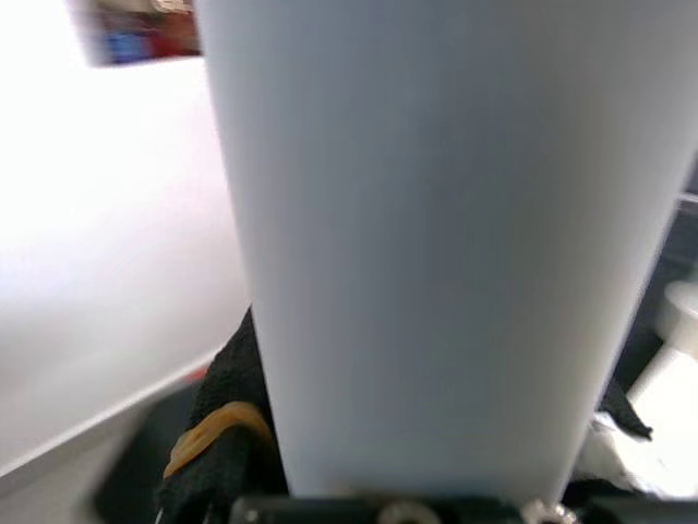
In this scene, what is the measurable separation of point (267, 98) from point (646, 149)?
0.126 feet

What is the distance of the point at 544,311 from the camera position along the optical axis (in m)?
0.051

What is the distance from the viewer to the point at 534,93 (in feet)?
0.129

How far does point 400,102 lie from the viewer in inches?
1.60

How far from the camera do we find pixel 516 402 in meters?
0.057

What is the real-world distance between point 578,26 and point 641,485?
0.216ft

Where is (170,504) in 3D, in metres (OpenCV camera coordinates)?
(-0.027, 0.036, 0.065)

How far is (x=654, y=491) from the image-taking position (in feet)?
0.215

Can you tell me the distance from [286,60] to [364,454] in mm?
52

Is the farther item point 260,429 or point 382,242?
point 260,429

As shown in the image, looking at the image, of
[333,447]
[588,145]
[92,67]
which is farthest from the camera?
[92,67]

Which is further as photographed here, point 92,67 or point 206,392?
point 92,67

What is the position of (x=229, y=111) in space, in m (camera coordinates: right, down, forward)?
(-0.013, -0.016, 0.049)

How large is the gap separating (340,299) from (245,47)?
0.094 feet

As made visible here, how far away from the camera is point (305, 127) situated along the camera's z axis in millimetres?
44

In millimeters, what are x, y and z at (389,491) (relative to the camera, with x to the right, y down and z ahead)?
(6, 34, 65)

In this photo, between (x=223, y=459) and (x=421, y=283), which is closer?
(x=421, y=283)

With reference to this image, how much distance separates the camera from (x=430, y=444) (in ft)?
0.198

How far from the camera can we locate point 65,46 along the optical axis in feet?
2.432

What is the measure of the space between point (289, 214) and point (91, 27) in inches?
36.39

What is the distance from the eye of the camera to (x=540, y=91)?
0.039m

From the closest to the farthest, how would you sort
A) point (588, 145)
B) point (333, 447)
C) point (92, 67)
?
1. point (588, 145)
2. point (333, 447)
3. point (92, 67)

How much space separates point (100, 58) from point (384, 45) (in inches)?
36.76
